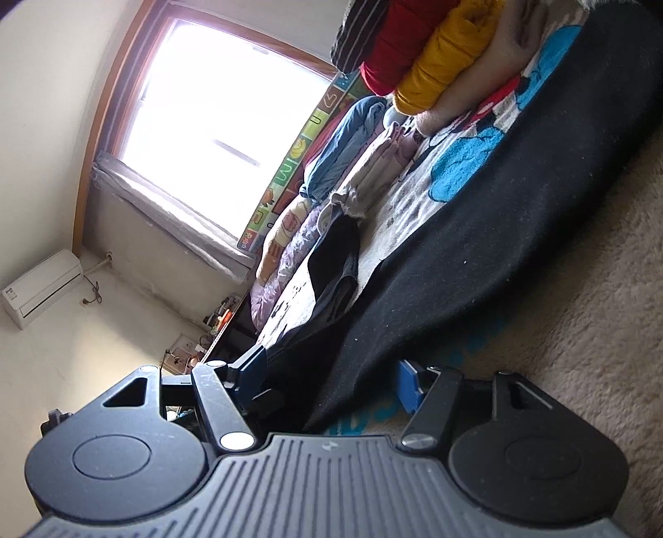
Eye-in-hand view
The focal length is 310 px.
Question: Along the viewing direction, how far away is pixel (499, 344)? (in cm) Format: JSON
Answer: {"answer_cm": 10}

Question: Along the viewing direction, how far away is pixel (102, 334)? (in cm) Format: JSON
Answer: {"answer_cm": 184}

Question: Along the viewing direction, how far away is pixel (157, 93)? (in cm) Format: JSON
Answer: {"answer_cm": 162}

Question: Along the viewing direction, how far away is pixel (282, 20)? (in cm) Format: JSON
Answer: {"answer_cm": 129}

Question: Along the viewing direction, how far away is pixel (578, 265)? (in cm) Format: JSON
Answer: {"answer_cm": 8}

Question: Along the viewing direction, how far away is pixel (110, 320)? (in cm) Format: JSON
Answer: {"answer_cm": 196}

